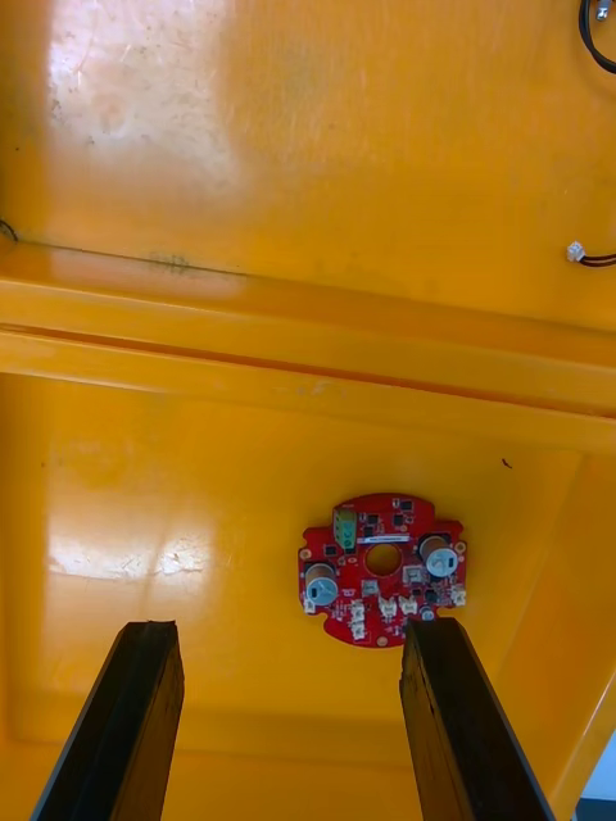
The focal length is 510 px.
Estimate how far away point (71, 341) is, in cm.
17.1
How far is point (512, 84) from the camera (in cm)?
20.2
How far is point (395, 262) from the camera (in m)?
0.225
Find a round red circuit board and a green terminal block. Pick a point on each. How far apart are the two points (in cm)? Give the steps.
Round red circuit board: at (375, 566), depth ≈ 27.6 cm
Green terminal block: at (345, 526), depth ≈ 26.1 cm
Gap across the image ≈ 3.1 cm
Depth gap = 27.6 - 26.1 = 1.5 cm
Total distance = sqrt(gap across the image^2 + depth gap^2) = sqrt(3.1^2 + 1.5^2) = 3.4 cm
